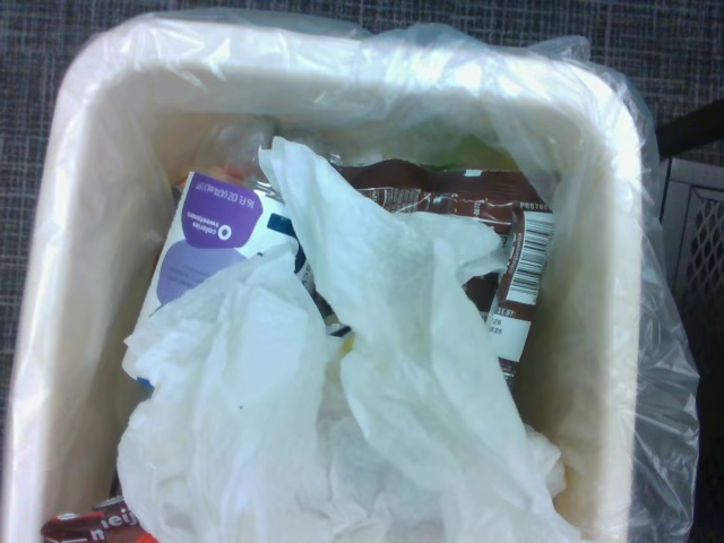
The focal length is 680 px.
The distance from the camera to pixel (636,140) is 300 millimeters.
